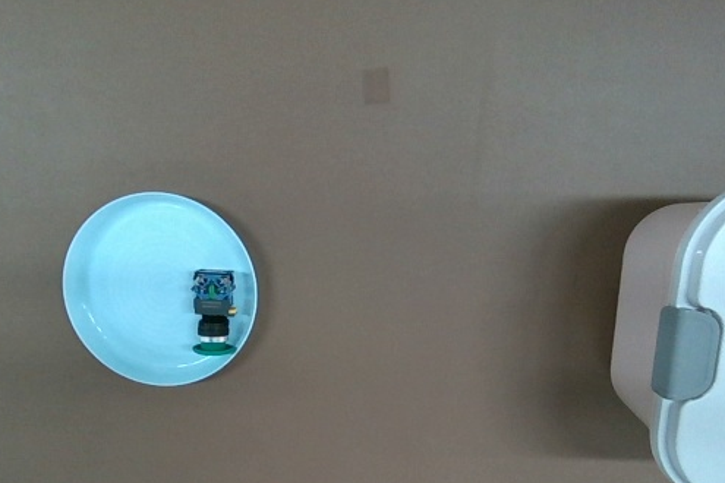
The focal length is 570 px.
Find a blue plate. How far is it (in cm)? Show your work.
Position in the image: (138, 249)
Endpoints: (160, 193), (160, 384)
Span in pixels = 384 - 193 = 191 px
Real span: about 18.2 cm
Depth = focal length * real span / span in pixels = 570 * 18.2 / 191 = 54.3 cm
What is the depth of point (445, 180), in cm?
51.1
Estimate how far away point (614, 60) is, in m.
0.481
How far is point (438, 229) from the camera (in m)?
0.521
